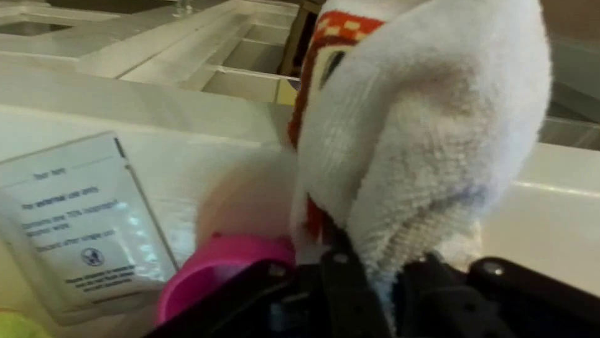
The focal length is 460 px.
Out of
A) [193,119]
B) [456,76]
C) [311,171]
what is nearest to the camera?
[456,76]

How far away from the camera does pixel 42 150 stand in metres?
0.159

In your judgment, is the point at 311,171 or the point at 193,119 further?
the point at 193,119

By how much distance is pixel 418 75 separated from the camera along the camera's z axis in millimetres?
117

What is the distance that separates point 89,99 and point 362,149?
10.5 cm

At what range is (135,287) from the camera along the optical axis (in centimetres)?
18.2

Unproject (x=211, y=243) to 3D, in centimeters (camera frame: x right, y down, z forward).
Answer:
(-3.2, 2.7, 16.5)

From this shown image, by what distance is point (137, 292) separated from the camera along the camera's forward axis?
18.3 centimetres

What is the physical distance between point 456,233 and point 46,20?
19.44 inches

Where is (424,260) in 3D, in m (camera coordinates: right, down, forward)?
(0.034, 0.025, 0.128)

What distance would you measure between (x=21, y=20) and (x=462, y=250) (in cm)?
49.3

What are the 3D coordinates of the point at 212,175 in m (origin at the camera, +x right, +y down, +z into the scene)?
(-0.032, 0.002, 0.162)

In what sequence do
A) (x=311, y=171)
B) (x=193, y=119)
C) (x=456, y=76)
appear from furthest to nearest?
1. (x=193, y=119)
2. (x=311, y=171)
3. (x=456, y=76)

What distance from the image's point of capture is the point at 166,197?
166 millimetres

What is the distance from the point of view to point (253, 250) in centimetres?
15.4

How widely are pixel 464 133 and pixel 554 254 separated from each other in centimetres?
9.4

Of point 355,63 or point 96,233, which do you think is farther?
point 96,233

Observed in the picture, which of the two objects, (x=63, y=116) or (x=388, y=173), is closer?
(x=388, y=173)

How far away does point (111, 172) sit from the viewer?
162 mm

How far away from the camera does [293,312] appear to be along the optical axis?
0.119 m

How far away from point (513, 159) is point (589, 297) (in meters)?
0.037

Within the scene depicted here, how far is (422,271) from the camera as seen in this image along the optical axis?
0.402 feet

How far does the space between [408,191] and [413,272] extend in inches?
0.91
